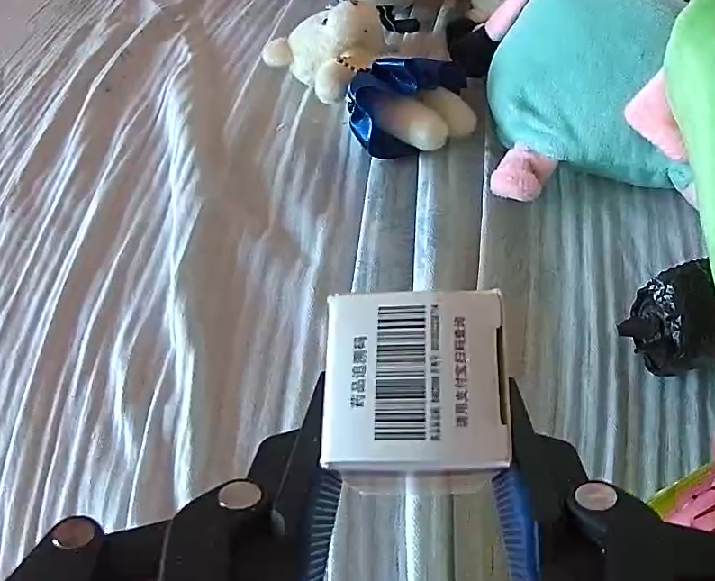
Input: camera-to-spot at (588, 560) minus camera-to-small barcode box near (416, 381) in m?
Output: -0.022
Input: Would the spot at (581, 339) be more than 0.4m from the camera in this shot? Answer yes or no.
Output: No
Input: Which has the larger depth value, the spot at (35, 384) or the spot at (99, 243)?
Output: spot at (99, 243)
